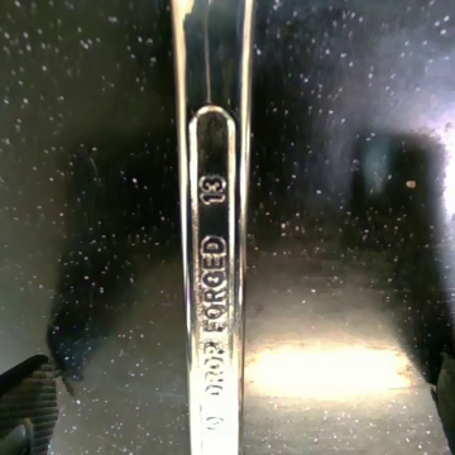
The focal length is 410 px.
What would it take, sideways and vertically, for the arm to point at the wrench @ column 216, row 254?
0 cm to the left, 3 cm up

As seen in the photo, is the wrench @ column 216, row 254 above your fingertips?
yes

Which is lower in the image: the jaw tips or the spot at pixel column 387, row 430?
the spot at pixel column 387, row 430

